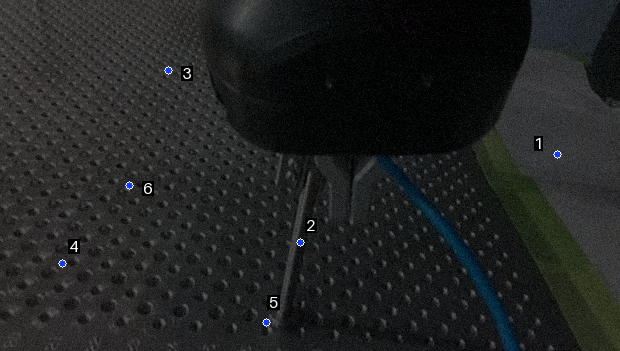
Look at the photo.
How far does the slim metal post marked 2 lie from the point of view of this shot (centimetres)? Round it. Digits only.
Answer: 22
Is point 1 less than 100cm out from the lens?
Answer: yes
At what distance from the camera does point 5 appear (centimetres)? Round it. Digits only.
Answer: 26
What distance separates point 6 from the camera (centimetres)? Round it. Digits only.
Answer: 34
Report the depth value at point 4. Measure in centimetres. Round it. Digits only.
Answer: 27
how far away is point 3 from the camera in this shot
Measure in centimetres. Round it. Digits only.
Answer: 49
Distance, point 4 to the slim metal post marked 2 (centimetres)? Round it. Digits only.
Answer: 16
